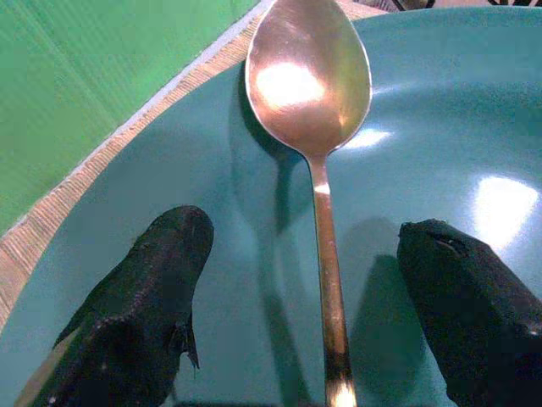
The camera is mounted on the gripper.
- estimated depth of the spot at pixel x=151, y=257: 7.2 centimetres
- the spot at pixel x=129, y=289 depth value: 6.4 centimetres
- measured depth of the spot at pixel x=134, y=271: 6.8 centimetres
